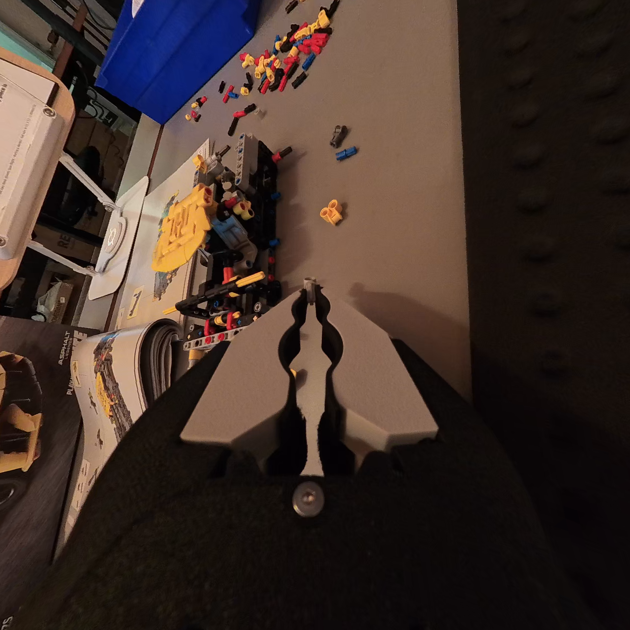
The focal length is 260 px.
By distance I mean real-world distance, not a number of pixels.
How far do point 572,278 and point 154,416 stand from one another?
14.2 centimetres

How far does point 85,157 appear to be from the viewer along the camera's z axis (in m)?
1.831

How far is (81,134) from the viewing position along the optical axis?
259.6 centimetres

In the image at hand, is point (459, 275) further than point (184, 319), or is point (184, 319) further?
point (184, 319)

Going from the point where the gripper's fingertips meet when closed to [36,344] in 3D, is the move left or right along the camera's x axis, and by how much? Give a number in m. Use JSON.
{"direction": "left", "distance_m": 0.384}

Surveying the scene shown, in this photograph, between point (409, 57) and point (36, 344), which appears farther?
point (36, 344)

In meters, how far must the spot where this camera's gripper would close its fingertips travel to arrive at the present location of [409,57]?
0.188

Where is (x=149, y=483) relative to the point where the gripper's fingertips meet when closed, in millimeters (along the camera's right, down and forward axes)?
(-35, 50, -97)

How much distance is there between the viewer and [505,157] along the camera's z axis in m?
0.119

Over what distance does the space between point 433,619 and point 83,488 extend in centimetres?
45.3

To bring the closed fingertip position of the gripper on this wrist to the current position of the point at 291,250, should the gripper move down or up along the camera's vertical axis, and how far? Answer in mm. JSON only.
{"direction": "up", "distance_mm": 38}

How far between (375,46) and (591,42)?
16.3 cm

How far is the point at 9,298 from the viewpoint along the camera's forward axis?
134.9 centimetres

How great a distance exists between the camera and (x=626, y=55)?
0.101 meters

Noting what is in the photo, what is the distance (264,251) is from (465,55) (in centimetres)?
17.2

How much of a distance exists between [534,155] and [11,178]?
53.8 centimetres

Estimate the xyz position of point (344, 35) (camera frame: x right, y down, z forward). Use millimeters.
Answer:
(27, -256, 242)

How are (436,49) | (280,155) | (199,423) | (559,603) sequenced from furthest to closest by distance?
(280,155) > (436,49) > (199,423) > (559,603)

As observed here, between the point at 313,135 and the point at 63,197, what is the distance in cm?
249.5

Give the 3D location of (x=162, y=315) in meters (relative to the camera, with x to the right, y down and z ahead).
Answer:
(-0.177, 0.001, 0.308)

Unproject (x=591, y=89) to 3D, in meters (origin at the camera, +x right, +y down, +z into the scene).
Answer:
(0.110, -0.090, 0.105)

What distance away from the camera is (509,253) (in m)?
0.109

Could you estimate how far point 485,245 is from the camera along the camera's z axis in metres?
0.117

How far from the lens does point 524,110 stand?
11.8 cm

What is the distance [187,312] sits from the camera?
0.228 m

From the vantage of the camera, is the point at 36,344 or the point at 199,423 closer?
the point at 199,423

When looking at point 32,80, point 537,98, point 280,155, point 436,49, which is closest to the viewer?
point 537,98
